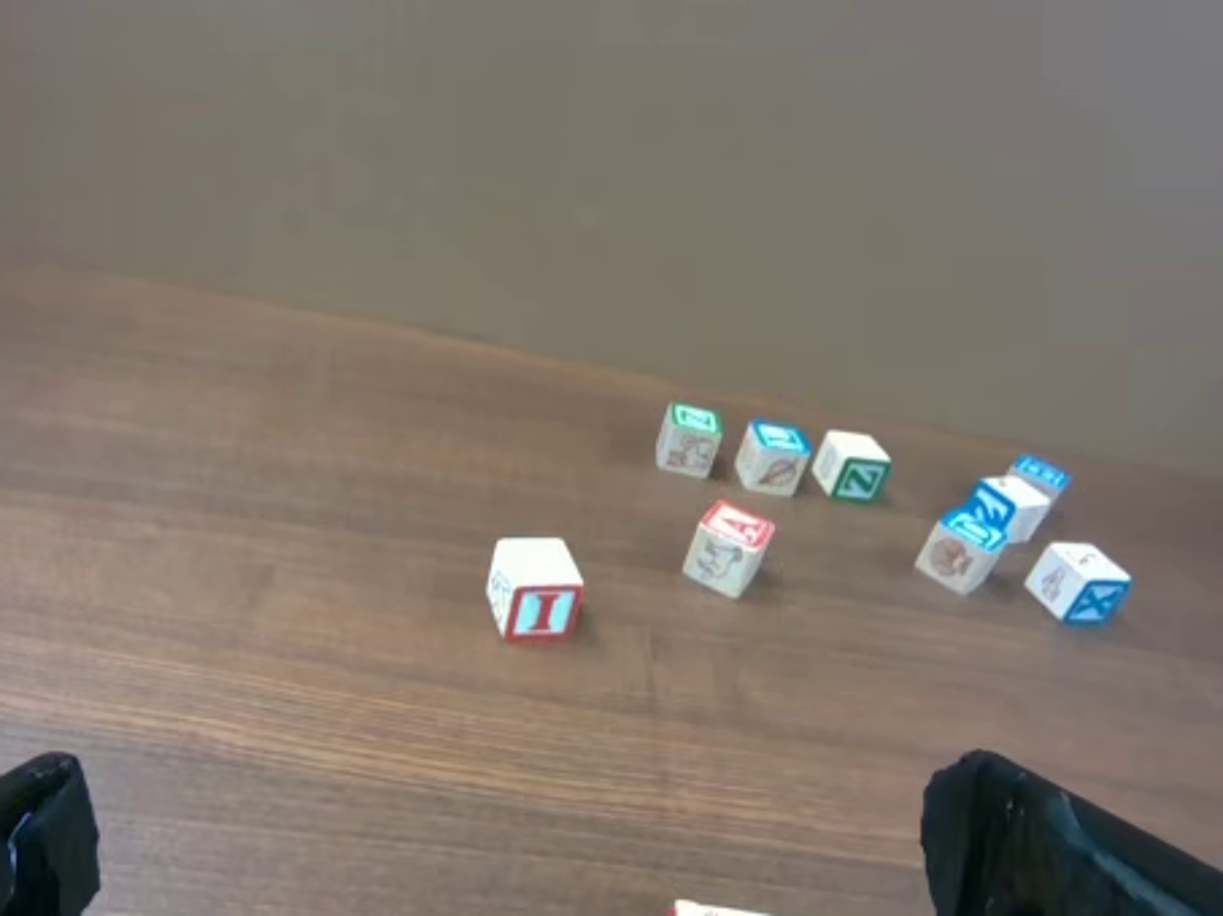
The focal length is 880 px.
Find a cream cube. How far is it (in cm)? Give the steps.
Location: (730, 541)
Opposite edges: (710, 584), (745, 514)
Apparent size = √((745 - 710)² + (584 - 514)²) = 78 px
Real size ≈ 3.7 cm
Depth = focal length × real size / apparent size = 880 × 3.7 / 78 = 41.7 cm
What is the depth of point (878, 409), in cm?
64.0
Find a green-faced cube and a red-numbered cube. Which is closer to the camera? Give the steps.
Green-faced cube: at (851, 468), depth ≈ 51.2 cm
Red-numbered cube: at (533, 576), depth ≈ 35.2 cm
Compare the depths: 35.2 < 51.2
Answer: red-numbered cube
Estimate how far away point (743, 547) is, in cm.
40.5
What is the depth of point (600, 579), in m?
0.41
